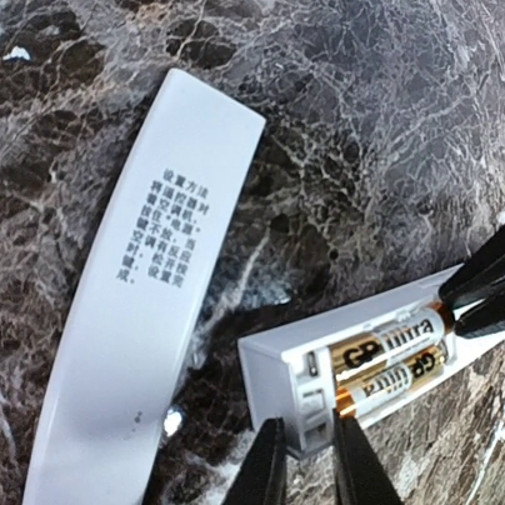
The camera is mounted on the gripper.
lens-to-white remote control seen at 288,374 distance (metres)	0.09
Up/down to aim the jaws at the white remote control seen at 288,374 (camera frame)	up
